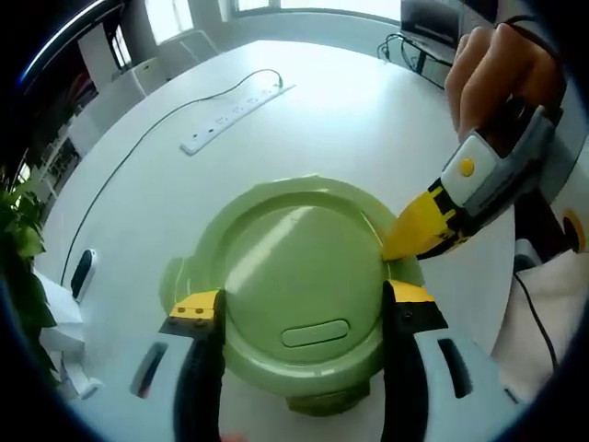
**Distance, the round pale-green plastic container lid at [299, 272] to the smooth white tabletop at [368, 120]?**
Approximately 307 millimeters

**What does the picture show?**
A gripper with yellow-tipped fingers is at a round green lidded container on a white table, with a second hand-held gripper touching its right side and a power strip behind it.

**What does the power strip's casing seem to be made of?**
It seems to be made of white plastic.

